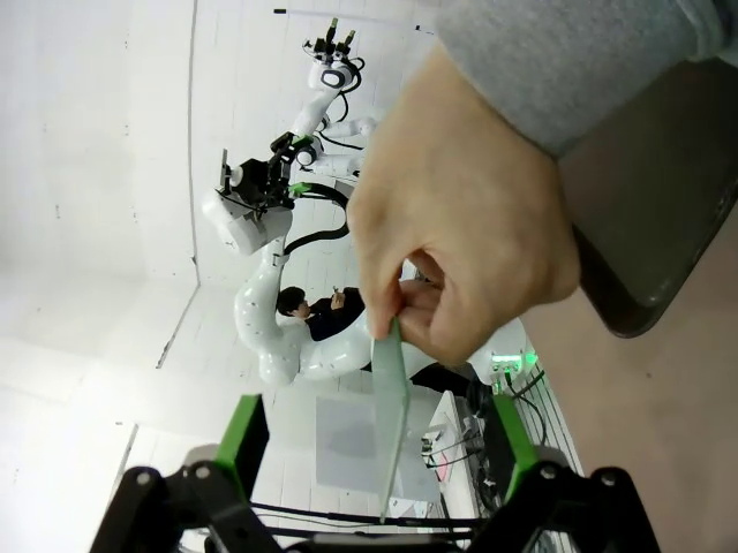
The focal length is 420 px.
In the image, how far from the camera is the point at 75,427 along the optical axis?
227.6cm

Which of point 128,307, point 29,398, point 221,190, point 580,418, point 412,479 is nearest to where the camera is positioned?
point 580,418

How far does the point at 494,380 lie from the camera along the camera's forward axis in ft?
3.359

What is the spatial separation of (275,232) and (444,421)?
911 mm

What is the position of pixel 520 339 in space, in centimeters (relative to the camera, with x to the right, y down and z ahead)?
(38.0, 13.0, 97.8)

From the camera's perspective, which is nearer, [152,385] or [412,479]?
[412,479]

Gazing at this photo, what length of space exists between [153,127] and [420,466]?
3.122 metres

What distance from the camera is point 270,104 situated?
2.867 metres

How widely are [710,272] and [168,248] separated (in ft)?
12.855

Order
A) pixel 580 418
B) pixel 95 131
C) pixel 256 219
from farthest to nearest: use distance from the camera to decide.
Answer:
1. pixel 95 131
2. pixel 256 219
3. pixel 580 418

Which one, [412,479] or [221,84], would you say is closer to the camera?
[412,479]

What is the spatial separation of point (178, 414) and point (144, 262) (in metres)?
1.698

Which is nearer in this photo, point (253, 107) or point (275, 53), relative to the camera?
point (275, 53)

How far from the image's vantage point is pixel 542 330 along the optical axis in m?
0.698

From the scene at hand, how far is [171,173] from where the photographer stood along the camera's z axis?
3.117 metres

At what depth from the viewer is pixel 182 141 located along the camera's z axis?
2966mm

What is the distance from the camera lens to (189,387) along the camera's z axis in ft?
9.411

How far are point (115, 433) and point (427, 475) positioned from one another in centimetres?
232.3

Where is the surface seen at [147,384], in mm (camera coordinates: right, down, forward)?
(-1681, 738, 2782)

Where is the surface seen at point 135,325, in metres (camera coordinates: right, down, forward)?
(-2.035, 0.334, 3.223)

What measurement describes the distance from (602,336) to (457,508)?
0.891 m

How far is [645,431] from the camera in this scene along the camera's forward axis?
40.3 cm

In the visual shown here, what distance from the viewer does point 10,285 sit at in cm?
313.4
